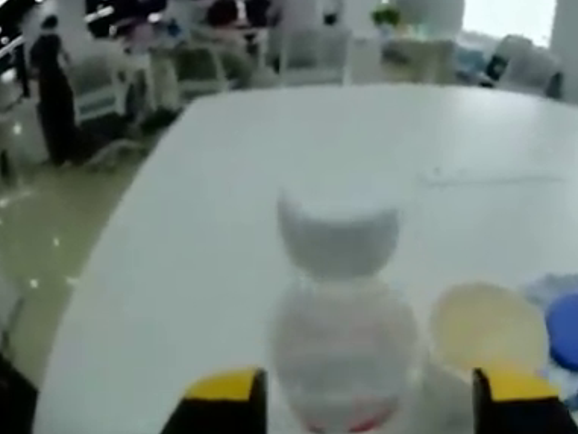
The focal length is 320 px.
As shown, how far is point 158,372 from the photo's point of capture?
0.734ft

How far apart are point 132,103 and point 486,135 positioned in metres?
2.788

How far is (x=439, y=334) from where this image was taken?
14.3 cm

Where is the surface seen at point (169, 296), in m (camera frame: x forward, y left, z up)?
(0.290, 0.118, -0.073)

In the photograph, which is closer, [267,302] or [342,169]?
[267,302]

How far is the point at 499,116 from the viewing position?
67.1 cm

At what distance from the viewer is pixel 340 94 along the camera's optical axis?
0.802 meters

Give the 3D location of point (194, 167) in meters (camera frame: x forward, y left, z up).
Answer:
(0.505, 0.155, 0.079)

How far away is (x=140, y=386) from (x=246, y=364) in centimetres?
9.4

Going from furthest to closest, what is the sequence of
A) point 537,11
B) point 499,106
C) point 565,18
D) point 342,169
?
1. point 537,11
2. point 565,18
3. point 499,106
4. point 342,169

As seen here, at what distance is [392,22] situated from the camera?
2900mm

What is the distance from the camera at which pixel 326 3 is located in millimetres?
2131

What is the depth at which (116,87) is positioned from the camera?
2.204m

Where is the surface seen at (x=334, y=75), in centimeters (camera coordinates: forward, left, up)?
(206.7, -27.2, 98.2)

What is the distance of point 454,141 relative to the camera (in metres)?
0.524

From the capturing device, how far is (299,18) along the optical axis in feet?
6.957

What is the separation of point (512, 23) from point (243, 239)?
4.041 m

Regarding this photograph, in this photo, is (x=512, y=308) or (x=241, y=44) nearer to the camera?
(x=512, y=308)

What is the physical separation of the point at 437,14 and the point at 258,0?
2971 mm

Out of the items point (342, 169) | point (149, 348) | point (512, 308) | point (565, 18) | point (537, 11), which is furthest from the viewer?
point (537, 11)

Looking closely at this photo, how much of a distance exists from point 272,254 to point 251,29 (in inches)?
118.53

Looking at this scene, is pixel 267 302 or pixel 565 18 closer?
pixel 267 302

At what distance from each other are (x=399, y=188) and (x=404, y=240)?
0.346ft
